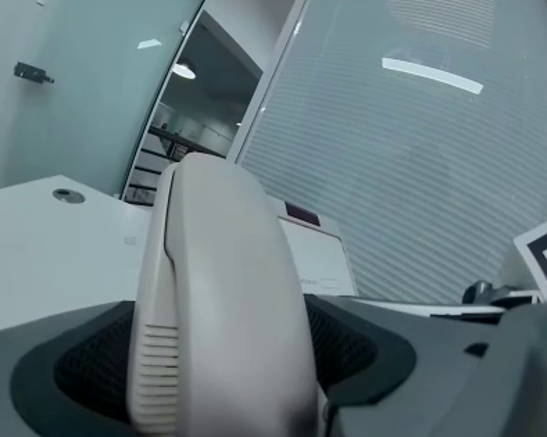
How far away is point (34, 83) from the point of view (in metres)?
0.471

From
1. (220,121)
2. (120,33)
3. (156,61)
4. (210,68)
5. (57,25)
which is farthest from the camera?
(220,121)

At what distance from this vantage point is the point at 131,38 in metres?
0.781

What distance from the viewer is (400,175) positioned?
0.601 m

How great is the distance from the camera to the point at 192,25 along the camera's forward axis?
1.052 m

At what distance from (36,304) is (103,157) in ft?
4.458

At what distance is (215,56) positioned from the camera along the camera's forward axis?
2.478 metres

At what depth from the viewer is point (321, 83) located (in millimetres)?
686

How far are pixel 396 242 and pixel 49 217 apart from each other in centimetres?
80.0

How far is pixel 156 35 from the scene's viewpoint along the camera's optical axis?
89.4cm

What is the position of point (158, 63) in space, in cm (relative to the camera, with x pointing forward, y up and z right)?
(101.8, 104.9, -71.7)

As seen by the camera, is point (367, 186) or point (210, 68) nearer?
point (367, 186)

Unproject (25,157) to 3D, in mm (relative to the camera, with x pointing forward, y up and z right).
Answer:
(598, 300, -1328)

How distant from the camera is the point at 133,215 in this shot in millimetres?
364

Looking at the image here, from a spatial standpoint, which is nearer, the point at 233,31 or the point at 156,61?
the point at 156,61

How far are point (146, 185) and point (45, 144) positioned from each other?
1.071m

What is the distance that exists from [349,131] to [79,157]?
144.2 centimetres
